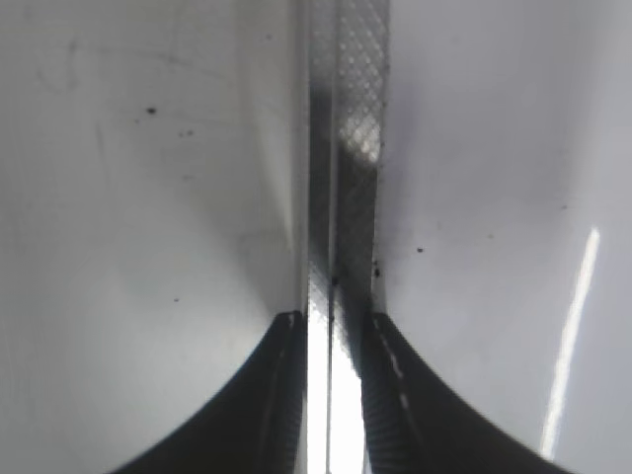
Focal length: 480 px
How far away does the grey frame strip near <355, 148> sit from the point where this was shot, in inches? The camera is 4.2 in from the grey frame strip near <355, 148>.
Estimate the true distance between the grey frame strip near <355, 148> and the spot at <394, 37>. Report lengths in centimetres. My estimate is 2.4 cm.
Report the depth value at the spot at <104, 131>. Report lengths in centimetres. The spot at <104, 131> sits about 11.1 cm away.
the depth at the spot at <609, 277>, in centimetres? Its depth is about 13.8 cm.
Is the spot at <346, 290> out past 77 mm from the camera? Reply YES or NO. YES.
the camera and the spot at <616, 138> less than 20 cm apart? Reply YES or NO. YES.
